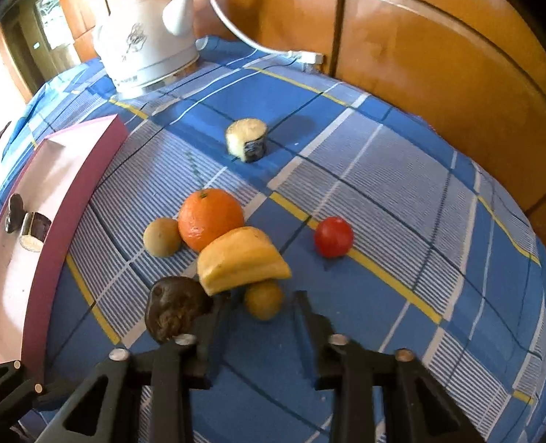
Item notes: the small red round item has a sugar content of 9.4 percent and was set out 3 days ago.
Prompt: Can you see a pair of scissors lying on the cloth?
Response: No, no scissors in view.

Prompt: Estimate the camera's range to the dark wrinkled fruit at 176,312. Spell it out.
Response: Eleven centimetres

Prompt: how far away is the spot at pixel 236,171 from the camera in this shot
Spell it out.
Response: Eighteen centimetres

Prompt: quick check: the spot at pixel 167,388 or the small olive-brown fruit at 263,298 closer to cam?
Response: The spot at pixel 167,388

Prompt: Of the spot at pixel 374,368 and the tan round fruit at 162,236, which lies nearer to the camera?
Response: The spot at pixel 374,368

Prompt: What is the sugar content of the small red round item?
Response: Its sugar content is 9.4 percent.

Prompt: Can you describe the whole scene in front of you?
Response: A blue plaid cloth with white and yellow lines covers a surface, and a loose group of fruit-like items in orange, red, yellow, tan and dark brown sits on it. A pink-sided container with a pale inside is on the left, and a white object with a cable is near the top. Brown wooden panels are behind, and your black gripper parts show along the bottom.

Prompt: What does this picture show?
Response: It shows several fruit-like items on a blue plaid cloth, with black gripper parts reaching in from the bottom edge.

